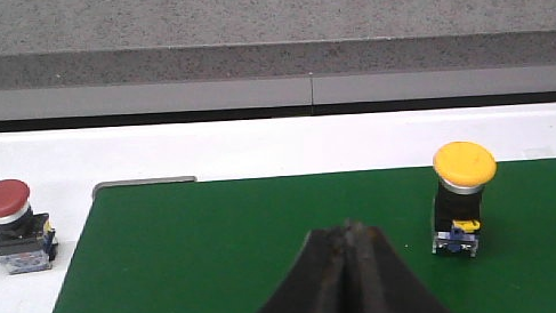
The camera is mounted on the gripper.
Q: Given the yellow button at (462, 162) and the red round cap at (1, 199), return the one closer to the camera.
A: The yellow button.
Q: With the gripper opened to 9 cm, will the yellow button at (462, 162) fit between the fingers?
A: Yes.
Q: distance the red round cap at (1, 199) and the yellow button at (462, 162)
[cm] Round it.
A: ~34 cm.
